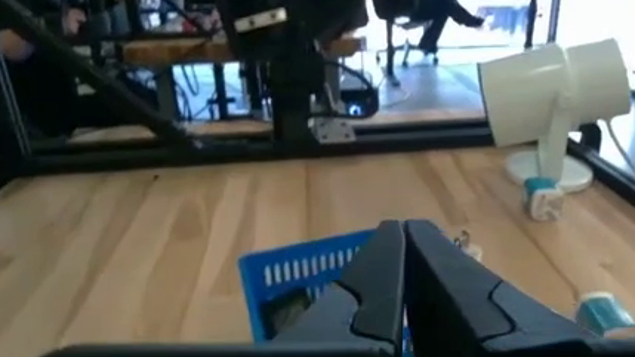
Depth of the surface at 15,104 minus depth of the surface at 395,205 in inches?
~4.0 inches
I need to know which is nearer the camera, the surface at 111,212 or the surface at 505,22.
The surface at 111,212
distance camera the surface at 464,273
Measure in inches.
~3.0 inches
